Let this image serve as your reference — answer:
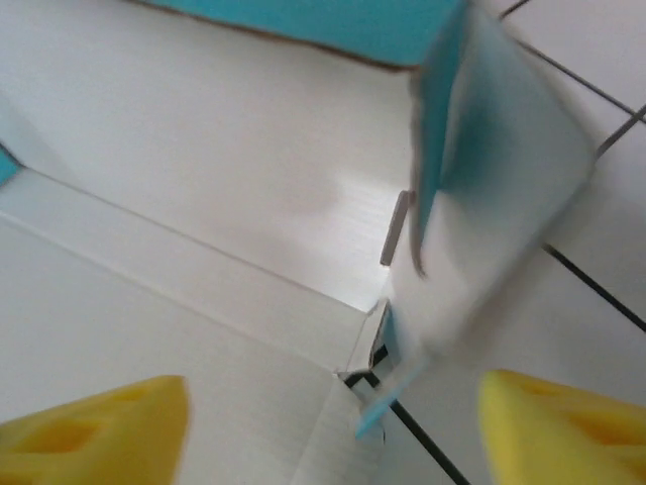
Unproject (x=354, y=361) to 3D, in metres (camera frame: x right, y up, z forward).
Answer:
(0.013, -0.046, 0.160)

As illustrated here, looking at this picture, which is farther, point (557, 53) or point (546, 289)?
point (557, 53)

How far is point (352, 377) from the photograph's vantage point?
158mm

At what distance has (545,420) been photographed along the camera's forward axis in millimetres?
66

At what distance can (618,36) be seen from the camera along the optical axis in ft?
0.778

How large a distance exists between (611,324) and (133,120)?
19.8cm

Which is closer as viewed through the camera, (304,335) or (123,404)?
(123,404)

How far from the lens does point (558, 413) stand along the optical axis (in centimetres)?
6.8

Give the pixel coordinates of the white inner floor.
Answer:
[202,182]

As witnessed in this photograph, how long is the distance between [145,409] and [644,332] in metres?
0.189

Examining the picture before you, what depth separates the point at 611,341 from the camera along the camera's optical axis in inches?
6.38

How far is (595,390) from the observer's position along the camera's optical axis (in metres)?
0.154

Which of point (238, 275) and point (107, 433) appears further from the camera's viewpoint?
point (238, 275)

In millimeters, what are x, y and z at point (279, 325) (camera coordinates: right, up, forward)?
(-18, -33, 167)

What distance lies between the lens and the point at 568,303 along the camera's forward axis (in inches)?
6.65

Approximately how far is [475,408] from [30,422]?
0.141 m

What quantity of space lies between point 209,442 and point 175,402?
0.074 meters

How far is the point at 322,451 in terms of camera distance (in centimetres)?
14.7
